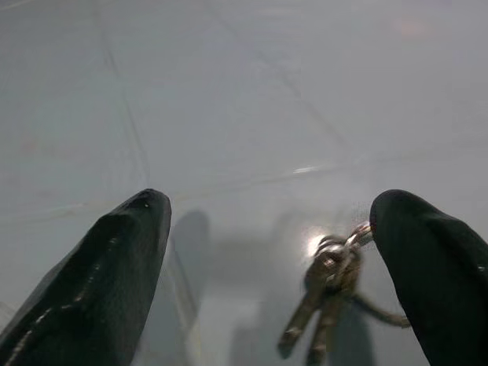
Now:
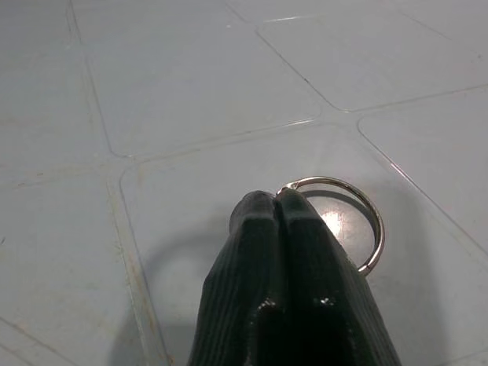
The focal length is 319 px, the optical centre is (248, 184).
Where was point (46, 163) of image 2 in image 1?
[88, 192]
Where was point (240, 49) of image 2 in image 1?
[263, 92]
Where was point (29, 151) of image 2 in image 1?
[71, 179]
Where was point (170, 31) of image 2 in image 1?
[198, 70]
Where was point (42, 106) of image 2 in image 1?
[82, 136]
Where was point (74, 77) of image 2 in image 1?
[110, 109]
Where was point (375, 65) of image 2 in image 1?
[387, 115]
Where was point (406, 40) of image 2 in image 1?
[414, 93]
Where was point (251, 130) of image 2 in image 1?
[276, 172]
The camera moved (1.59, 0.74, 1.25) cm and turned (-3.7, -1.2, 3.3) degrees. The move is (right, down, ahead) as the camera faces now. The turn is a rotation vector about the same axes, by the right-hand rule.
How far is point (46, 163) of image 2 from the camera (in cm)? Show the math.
Match in image 1: (88, 192)
Lens distortion: small
With the camera's turn undone = (88, 192) rotated by (3.7, 1.2, -3.3) degrees = (96, 180)
Shift in x = 96 - 46 = 50 px
Pixels from centre = 96 - 248 = -152 px
Depth = (focal length * move right - pixels from centre * move ahead) / shift = (319 * 1.59 - (-152) * 1.25) / 50 = (507.21 - (-190)) / 50 = 697.21 / 50 = 13.9 cm
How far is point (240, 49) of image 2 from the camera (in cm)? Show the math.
Match in image 1: (263, 92)
Lens distortion: small
With the camera's turn undone = (263, 92) rotated by (3.7, 1.2, -3.3) degrees = (264, 68)
Shift in x = 264 - 240 = 24 px
Pixels from centre = 264 - 248 = 16 px
Depth = (focal length * move right - pixels from centre * move ahead) / shift = (319 * 1.59 - 16 * 1.25) / 24 = (507.21 - 20) / 24 = 487.21 / 24 = 20.3 cm
